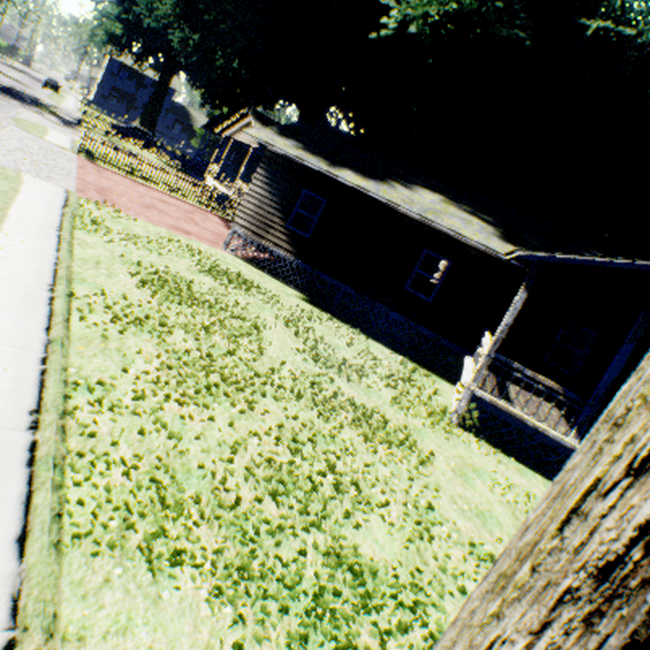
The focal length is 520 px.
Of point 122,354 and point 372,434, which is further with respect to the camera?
point 372,434

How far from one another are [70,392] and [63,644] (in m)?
3.32

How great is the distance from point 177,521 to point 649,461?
190 inches

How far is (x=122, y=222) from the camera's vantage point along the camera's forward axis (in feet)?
53.4

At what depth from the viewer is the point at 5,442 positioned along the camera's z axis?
519 centimetres

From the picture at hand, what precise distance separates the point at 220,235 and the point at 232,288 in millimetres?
8489

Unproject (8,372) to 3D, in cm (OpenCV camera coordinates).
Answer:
(-384, 55, 620)

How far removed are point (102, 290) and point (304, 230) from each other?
18303mm

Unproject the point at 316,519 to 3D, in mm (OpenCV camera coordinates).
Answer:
(-132, 2336, 6707)

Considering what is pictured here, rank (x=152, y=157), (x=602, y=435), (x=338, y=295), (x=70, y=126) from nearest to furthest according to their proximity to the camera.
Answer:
1. (x=602, y=435)
2. (x=338, y=295)
3. (x=70, y=126)
4. (x=152, y=157)

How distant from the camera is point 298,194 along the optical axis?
1904cm

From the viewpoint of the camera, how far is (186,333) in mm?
10339

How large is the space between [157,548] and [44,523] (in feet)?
3.51

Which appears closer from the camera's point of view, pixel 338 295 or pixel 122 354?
pixel 122 354

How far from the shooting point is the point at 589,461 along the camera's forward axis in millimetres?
1968

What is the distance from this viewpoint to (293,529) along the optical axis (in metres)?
6.38

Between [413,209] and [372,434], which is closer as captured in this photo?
[372,434]

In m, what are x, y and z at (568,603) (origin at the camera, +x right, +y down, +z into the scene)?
(0.79, 0.90, 1.87)

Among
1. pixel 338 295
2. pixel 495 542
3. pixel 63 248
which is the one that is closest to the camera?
pixel 495 542

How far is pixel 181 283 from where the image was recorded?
43.2 feet

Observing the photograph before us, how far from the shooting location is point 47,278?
9.20 metres

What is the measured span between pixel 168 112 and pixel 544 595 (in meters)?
82.9

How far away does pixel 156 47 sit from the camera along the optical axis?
58.4 metres
